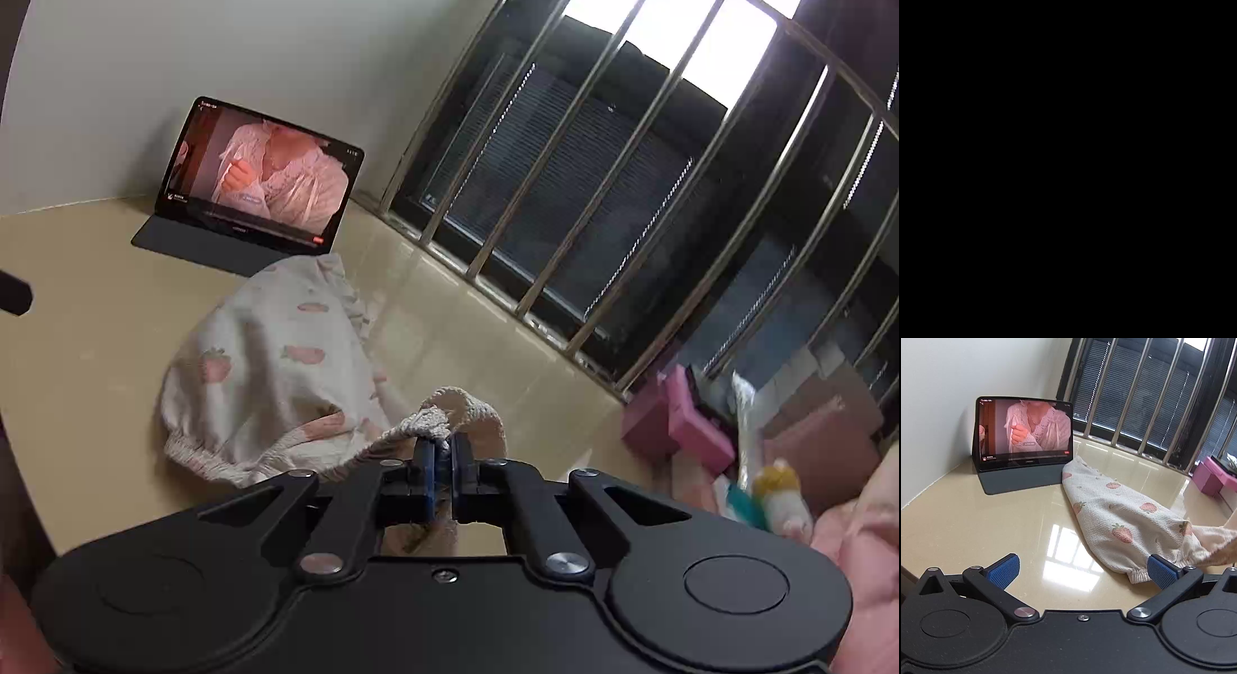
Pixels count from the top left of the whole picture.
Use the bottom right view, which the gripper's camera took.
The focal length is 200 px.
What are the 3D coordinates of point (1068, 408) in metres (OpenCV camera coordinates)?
(-0.005, -0.280, 0.527)

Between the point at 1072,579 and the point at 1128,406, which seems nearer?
the point at 1072,579

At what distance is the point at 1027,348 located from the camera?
47.3 centimetres

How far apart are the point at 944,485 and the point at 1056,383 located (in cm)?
67.1

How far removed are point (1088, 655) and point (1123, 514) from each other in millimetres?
325

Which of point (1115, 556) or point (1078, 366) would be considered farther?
point (1078, 366)

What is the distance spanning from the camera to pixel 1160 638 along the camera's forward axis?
44 mm

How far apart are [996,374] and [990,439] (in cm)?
19.3

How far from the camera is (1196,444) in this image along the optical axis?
2.470ft

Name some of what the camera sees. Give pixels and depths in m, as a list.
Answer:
- glossy beige counter (971,523): 0.310 m

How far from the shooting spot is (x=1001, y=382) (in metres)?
0.459

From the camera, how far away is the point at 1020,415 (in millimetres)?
452

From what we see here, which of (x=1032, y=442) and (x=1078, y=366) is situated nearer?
(x=1032, y=442)

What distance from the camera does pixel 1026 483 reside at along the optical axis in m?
0.442

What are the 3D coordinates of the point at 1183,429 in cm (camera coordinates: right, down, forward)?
(52.6, -36.3, 76.7)

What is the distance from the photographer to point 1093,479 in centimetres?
47.4

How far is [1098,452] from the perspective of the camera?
2.375ft

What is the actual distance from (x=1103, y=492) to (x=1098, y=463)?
24.4 cm
